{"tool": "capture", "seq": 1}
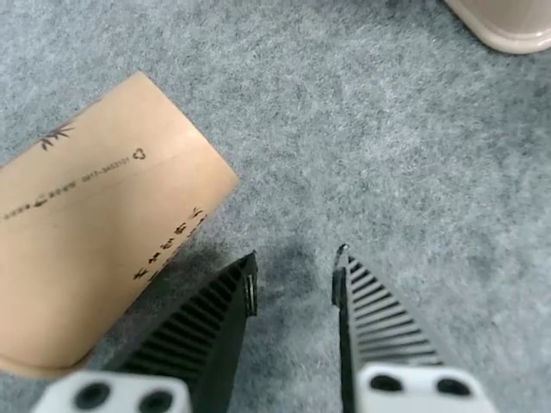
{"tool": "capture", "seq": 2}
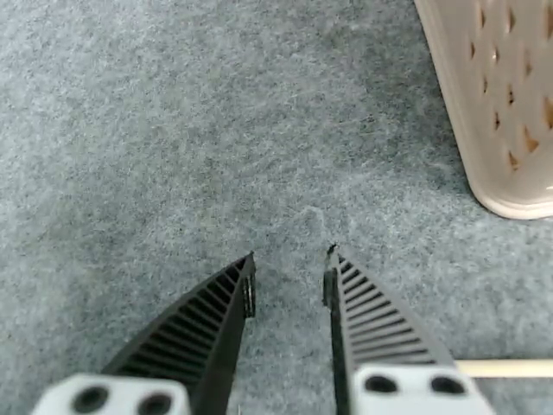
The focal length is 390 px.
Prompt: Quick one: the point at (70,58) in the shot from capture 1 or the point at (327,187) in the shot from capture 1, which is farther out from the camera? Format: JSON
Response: {"answer": "point at (70,58) in the shot from capture 1"}

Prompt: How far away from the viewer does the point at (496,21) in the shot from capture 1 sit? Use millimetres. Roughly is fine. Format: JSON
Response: {"answer_mm": 137}

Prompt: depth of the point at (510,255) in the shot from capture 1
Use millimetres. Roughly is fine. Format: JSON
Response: {"answer_mm": 128}

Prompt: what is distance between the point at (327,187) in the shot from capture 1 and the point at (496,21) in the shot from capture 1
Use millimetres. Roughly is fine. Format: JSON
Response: {"answer_mm": 82}

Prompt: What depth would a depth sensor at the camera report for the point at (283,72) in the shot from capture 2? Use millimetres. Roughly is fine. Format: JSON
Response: {"answer_mm": 199}

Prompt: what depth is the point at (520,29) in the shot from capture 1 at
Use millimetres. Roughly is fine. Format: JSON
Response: {"answer_mm": 129}

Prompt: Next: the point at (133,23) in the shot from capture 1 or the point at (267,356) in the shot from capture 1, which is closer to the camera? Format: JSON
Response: {"answer": "point at (267,356) in the shot from capture 1"}

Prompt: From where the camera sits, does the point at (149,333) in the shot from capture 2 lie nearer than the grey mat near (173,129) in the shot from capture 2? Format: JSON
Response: {"answer": true}

